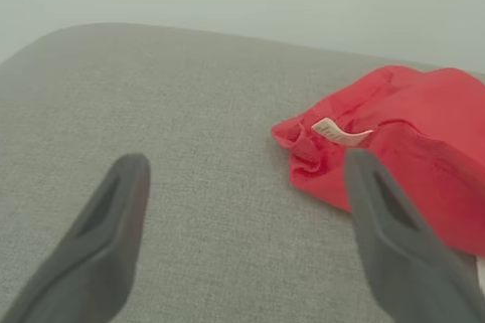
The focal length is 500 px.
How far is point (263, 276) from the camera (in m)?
0.251
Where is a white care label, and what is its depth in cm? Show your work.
Position in the image: (324, 127)
Opposite edges: (313, 125), (362, 139)
Size in the image = √((362 - 313)² + (139 - 125)²) = 51 px
Actual size ≈ 2.9 cm
Distance = focal length × actual size / size in the image = 500 × 2.9 / 51 = 28.4 cm
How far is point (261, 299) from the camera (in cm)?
24.0
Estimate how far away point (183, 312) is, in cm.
23.1
